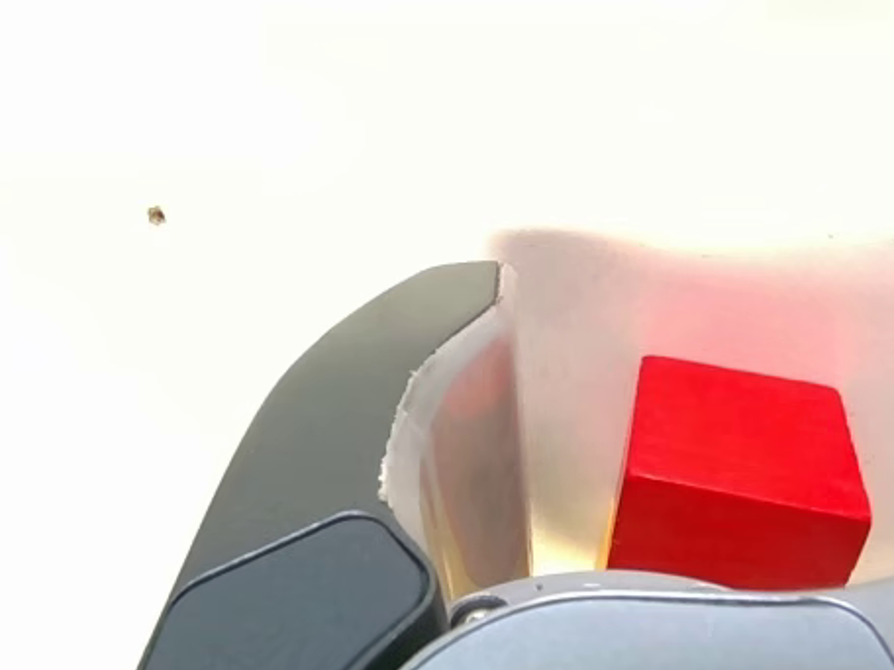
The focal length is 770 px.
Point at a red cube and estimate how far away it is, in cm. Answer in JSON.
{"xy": [742, 496], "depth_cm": 12.4}
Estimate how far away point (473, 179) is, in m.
0.150
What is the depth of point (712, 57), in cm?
12.9
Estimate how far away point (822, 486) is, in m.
0.127
